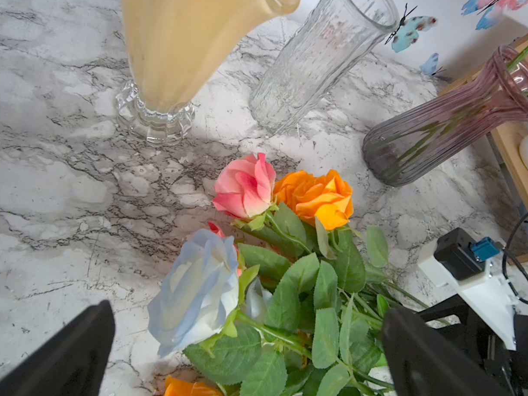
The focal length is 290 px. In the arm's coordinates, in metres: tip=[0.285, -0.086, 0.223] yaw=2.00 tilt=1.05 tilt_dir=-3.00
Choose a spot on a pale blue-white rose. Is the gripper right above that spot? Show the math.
Pale blue-white rose: pixel (198, 297)
Spot straight below the gripper: (171, 326)
Error right in the picture ≈ 0.011 m
Error up in the picture ≈ 0.015 m
Picture right, in the arm's axes = (cos(yaw), sin(yaw)) = (cos(2.00), sin(2.00)) = (-0.416, 0.909)
Picture up, in the arm's axes = (-sin(yaw), cos(yaw)) = (-0.909, -0.416)
Move = error right * picture right + error up * picture up = 0.011 * (-0.416, 0.909) + 0.015 * (-0.909, -0.416) = (-0.018, 0.004) m
Target = tip + move = (0.285, -0.086) + (-0.018, 0.004) = (0.267, -0.082) m
Distance to move = sqrt((-0.018)^2 + 0.004^2) = 0.018 m
Lined up (within 0.02 m)? 0.018 < 0.02, so yes
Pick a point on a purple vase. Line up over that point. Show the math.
Purple vase: pixel (411, 142)
Spot straight below the gripper: (171, 326)
Error right in the picture ≈ 0.313 m
Error up in the picture ≈ 0.213 m
Picture right, in the arm's axes = (cos(yaw), sin(yaw)) = (cos(2.00), sin(2.00)) = (-0.416, 0.909)
Picture up, in the arm's axes = (-sin(yaw), cos(yaw)) = (-0.909, -0.416)
Move = error right * picture right + error up * picture up = 0.313 * (-0.416, 0.909) + 0.213 * (-0.909, -0.416) = (-0.324, 0.196) m
Target = tip + move = (0.285, -0.086) + (-0.324, 0.196) = (-0.039, 0.110) m
Distance to move = sqrt((-0.324)^2 + 0.196^2) = 0.379 m
Already lined up (within 0.02 m)? 0.379 >= 0.02, so no
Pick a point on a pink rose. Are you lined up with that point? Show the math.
Pink rose: pixel (244, 186)
Spot straight below the gripper: (171, 326)
Error right in the picture ≈ 0.055 m
Error up in the picture ≈ 0.103 m
Picture right, in the arm's axes = (cos(yaw), sin(yaw)) = (cos(2.00), sin(2.00)) = (-0.416, 0.909)
Picture up, in the arm's axes = (-sin(yaw), cos(yaw)) = (-0.909, -0.416)
Move = error right * picture right + error up * picture up = 0.055 * (-0.416, 0.909) + 0.103 * (-0.909, -0.416) = (-0.117, 0.007) m
Target = tip + move = (0.285, -0.086) + (-0.117, 0.007) = (0.168, -0.079) m
Distance to move = sqrt((-0.117)^2 + 0.007^2) = 0.117 m
Lined up (within 0.02 m)? 0.117 >= 0.02, so no
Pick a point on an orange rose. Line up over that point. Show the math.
Orange rose: pixel (319, 198)
Spot straight below the gripper: (171, 326)
Error right in the picture ≈ 0.133 m
Error up in the picture ≈ 0.103 m
Picture right, in the arm's axes = (cos(yaw), sin(yaw)) = (cos(2.00), sin(2.00)) = (-0.416, 0.909)
Picture up, in the arm's axes = (-sin(yaw), cos(yaw)) = (-0.909, -0.416)
Move = error right * picture right + error up * picture up = 0.133 * (-0.416, 0.909) + 0.103 * (-0.909, -0.416) = (-0.149, 0.078) m
Target = tip + move = (0.285, -0.086) + (-0.149, 0.078) = (0.136, -0.008) m
Distance to move = sqrt((-0.149)^2 + 0.078^2) = 0.168 m
Already lined up (within 0.02 m)? 0.168 >= 0.02, so no
